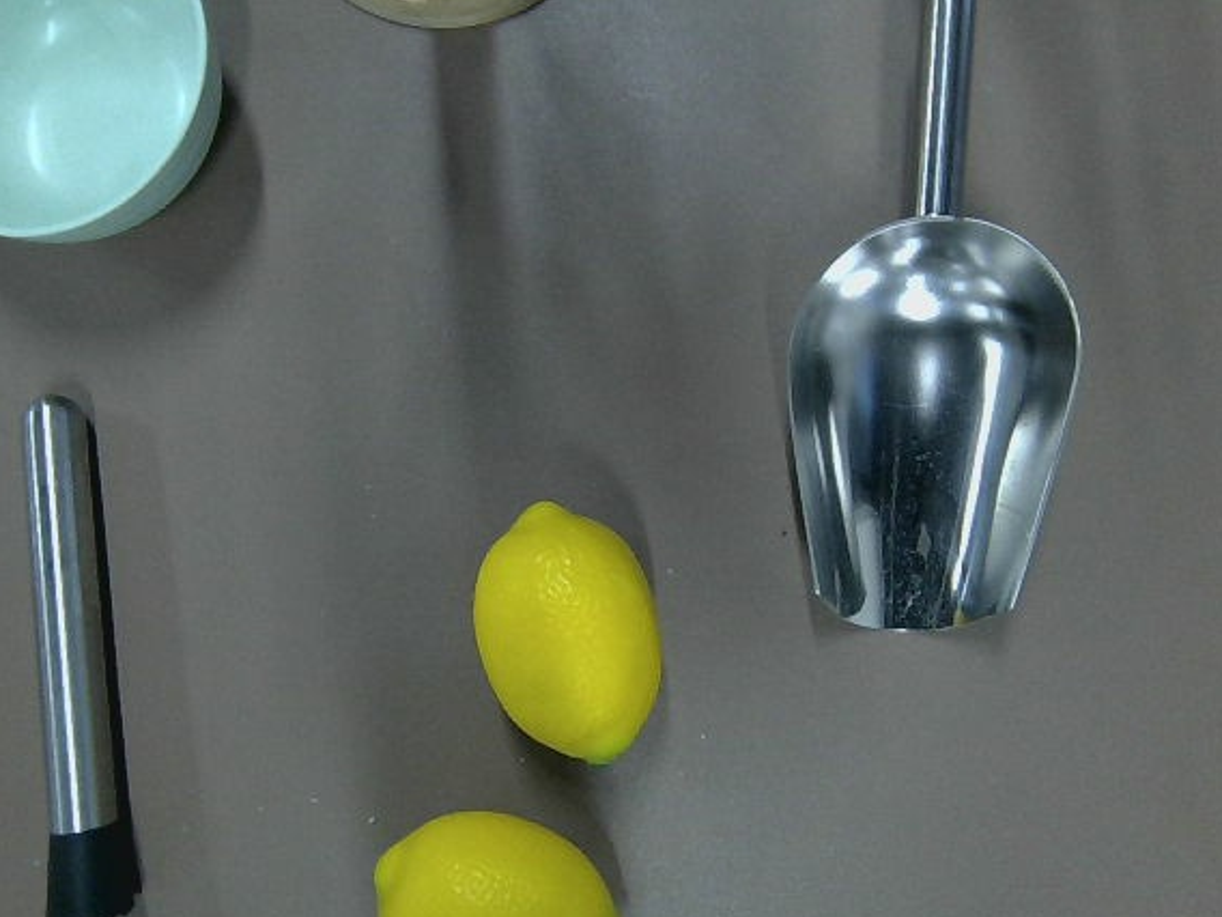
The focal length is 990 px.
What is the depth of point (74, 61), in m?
0.42
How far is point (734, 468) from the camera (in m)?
0.39
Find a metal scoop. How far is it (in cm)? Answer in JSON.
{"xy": [934, 351], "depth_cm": 34.7}
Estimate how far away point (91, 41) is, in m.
0.42
